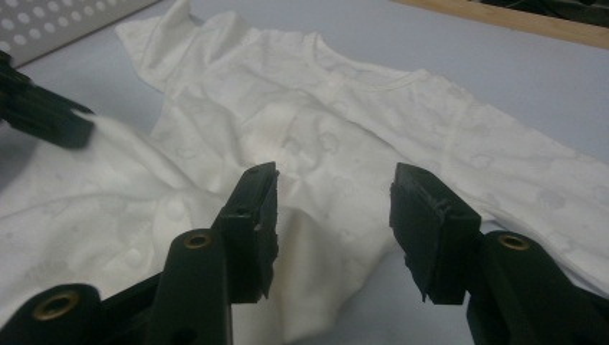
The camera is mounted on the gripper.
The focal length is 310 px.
In terms of depth, which comes first from the camera: the spot at (x=608, y=183) or the spot at (x=147, y=263)?
the spot at (x=147, y=263)
Estimate how far from the lens the spot at (x=42, y=200) is.
~21.3 cm
is the camera less than 7.5 cm away from the spot at (x=397, y=296)
Answer yes or no.
no
Estimate the true distance between the spot at (x=397, y=296) and the spot at (x=608, y=183).
~16.3 cm
How distant is the spot at (x=144, y=236) from the spot at (x=576, y=201)?
~26.3 cm
Which is closest to the camera between the spot at (x=144, y=236) and the spot at (x=461, y=58)?
the spot at (x=144, y=236)
